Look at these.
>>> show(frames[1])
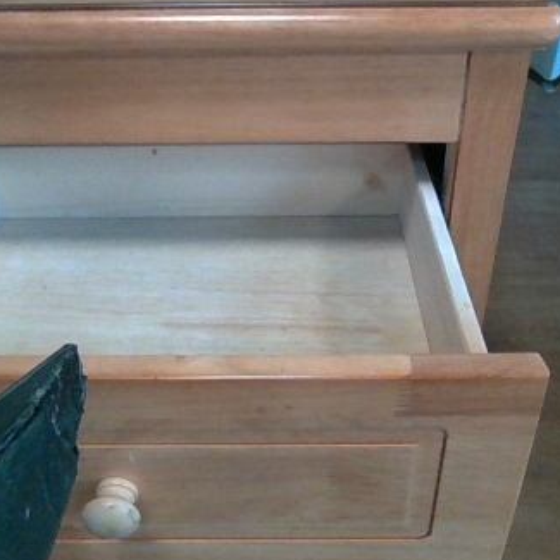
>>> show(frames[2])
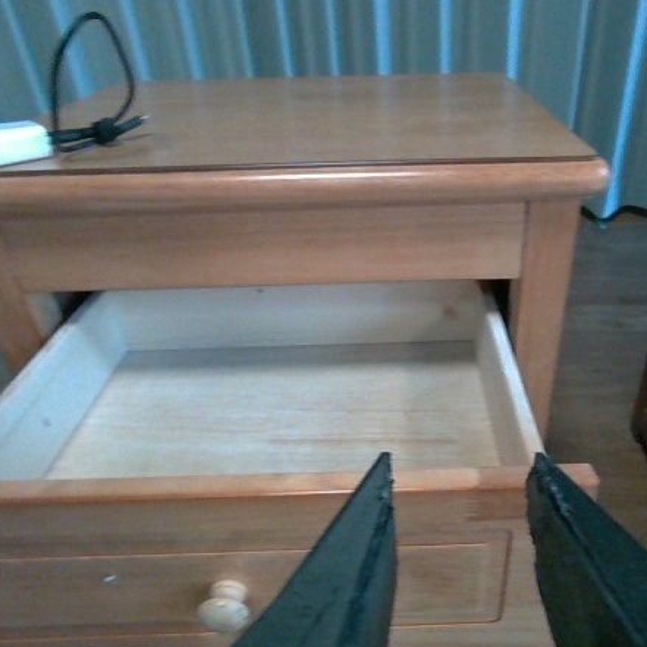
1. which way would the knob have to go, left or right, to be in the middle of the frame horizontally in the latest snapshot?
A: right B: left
A
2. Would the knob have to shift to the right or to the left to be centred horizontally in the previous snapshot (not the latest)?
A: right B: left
A
